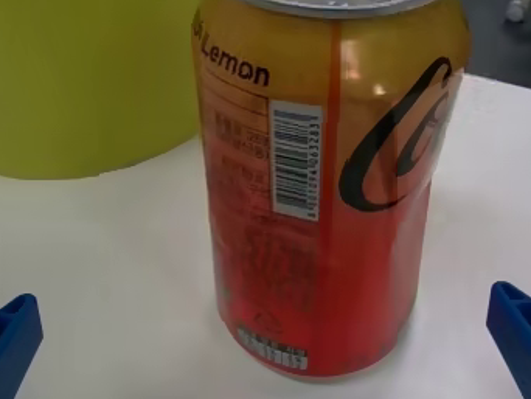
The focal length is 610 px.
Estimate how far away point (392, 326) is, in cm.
18.3
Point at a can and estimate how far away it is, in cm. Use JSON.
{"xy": [328, 86], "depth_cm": 12.1}
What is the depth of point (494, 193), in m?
0.253
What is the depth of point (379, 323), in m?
0.175
